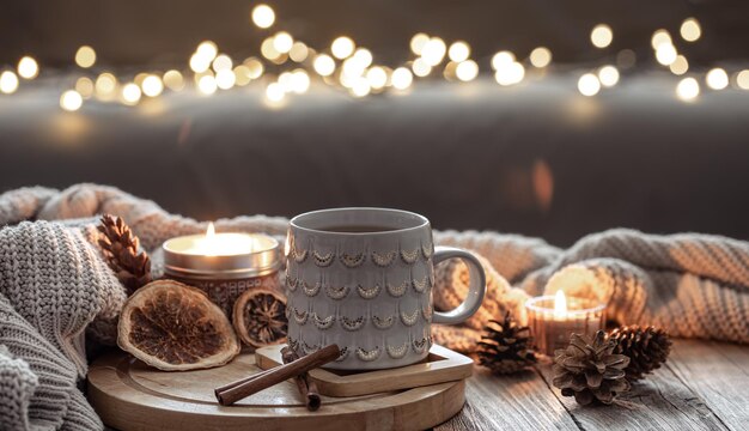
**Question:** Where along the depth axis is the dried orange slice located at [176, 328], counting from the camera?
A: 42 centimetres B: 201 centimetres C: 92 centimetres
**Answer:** C

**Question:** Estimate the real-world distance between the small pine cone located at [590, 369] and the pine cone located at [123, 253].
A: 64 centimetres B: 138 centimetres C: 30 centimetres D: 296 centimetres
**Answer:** C

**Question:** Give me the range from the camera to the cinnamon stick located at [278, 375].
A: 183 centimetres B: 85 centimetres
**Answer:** B

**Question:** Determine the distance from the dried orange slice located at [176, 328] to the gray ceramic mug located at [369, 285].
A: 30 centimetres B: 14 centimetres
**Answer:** B

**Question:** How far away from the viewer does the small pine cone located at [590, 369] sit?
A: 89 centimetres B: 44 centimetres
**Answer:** A

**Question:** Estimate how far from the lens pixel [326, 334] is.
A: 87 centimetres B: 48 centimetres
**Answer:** A

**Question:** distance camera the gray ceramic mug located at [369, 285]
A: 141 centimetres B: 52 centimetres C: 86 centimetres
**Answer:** C

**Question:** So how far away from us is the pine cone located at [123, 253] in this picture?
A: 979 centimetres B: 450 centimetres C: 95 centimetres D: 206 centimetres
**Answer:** C

